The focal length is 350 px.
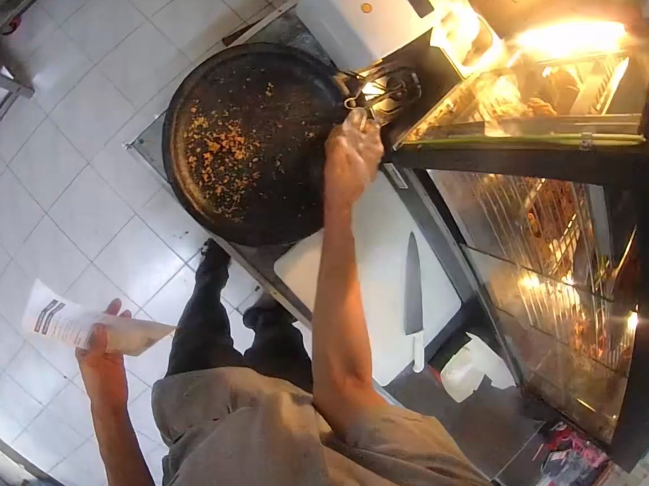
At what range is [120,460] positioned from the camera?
0.339 m

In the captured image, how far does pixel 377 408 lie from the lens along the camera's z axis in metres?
0.358

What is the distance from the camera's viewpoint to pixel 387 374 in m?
0.788

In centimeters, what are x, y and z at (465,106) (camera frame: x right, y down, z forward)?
(27.5, -24.8, 57.7)

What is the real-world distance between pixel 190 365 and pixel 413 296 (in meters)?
0.520

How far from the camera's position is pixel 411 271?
0.774 m

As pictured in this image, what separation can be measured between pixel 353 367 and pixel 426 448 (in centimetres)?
15.8

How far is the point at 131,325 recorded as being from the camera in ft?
1.380

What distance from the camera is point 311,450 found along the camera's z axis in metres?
0.300

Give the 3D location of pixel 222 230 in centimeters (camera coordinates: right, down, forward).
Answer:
(-17.4, -2.1, 57.2)

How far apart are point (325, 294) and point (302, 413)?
6.55 inches

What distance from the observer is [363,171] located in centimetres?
51.1

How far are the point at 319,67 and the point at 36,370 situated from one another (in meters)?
1.736

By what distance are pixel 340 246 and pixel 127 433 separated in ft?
1.345

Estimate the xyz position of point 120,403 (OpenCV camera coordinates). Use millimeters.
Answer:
(-272, 232, 382)

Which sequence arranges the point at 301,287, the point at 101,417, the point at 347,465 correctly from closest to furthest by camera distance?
the point at 347,465
the point at 101,417
the point at 301,287

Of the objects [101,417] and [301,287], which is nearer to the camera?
[101,417]

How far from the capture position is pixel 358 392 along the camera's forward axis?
395mm

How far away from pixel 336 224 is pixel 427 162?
198mm

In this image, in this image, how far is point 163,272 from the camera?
131.3cm

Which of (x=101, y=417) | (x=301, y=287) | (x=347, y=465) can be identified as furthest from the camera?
(x=301, y=287)
